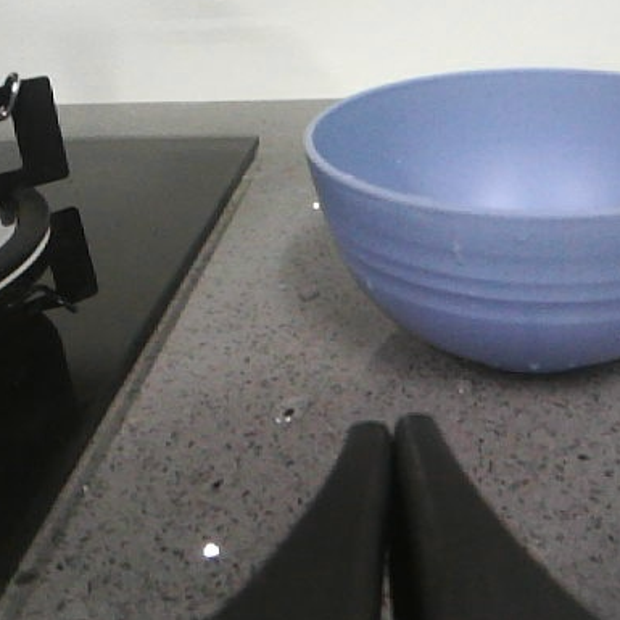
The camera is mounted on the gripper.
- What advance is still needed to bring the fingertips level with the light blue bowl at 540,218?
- I'd say 0.080 m.
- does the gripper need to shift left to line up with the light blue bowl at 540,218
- no
